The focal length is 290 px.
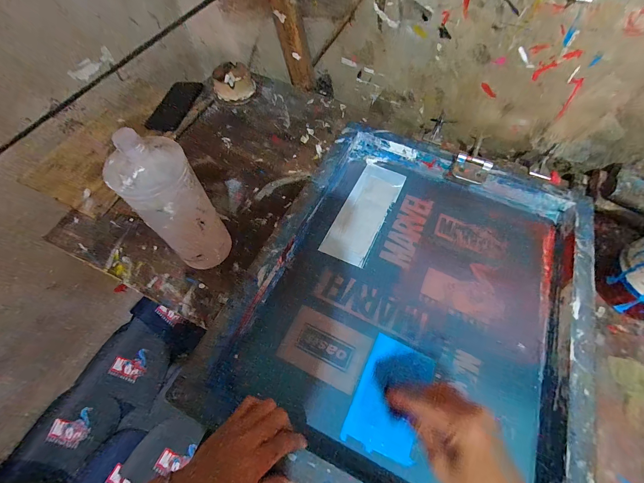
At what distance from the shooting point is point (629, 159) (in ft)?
1.724

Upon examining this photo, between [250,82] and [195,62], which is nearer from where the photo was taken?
[250,82]

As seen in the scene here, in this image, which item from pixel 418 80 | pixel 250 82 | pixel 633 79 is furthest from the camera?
pixel 250 82

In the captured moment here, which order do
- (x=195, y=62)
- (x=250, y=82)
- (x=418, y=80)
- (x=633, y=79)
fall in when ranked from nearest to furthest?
1. (x=633, y=79)
2. (x=418, y=80)
3. (x=250, y=82)
4. (x=195, y=62)

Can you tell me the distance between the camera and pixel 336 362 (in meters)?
0.389

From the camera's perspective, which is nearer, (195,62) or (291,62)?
(291,62)

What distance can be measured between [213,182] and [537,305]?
58.7 centimetres

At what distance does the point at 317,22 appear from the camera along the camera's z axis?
589mm

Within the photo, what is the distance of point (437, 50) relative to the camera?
1.770 feet

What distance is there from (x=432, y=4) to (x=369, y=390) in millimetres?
624

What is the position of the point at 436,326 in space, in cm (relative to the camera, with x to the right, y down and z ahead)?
(16.8, 12.5, 42.3)

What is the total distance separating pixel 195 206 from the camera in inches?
13.91

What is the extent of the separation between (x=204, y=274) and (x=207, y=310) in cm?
5.8

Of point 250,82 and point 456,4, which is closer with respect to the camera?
point 456,4

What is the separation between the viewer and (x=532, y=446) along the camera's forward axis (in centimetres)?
35.0

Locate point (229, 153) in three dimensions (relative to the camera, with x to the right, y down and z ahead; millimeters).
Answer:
(-190, -180, 589)

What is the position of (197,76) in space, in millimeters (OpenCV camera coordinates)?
(-365, -484, 841)

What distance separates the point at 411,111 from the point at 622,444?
2.123 ft

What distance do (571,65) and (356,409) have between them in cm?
62.4

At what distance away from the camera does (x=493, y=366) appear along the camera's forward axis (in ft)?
1.297

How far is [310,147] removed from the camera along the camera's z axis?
601 mm

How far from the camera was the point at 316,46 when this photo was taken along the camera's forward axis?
62.9 cm

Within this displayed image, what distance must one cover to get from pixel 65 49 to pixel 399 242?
30.73 inches
